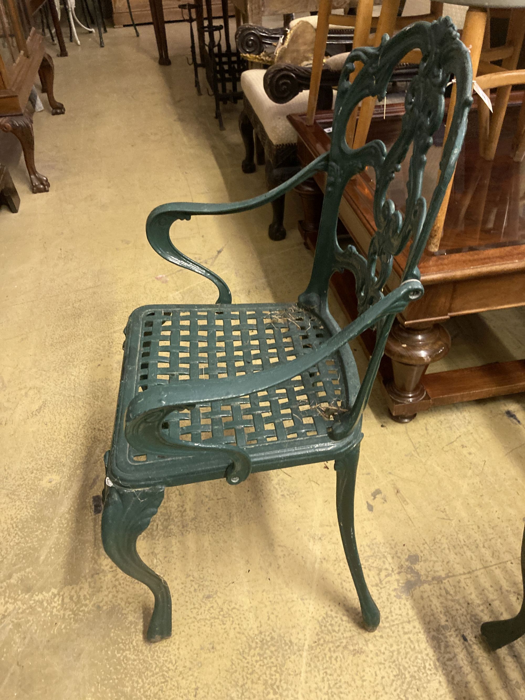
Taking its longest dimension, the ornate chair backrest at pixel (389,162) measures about 52.4 cm.
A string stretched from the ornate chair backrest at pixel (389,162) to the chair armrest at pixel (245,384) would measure 36.8 cm.
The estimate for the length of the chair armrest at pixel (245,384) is 38.3 cm.
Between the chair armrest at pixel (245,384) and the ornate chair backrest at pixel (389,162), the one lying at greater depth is the ornate chair backrest.
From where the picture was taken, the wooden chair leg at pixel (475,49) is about 110.4 cm away.
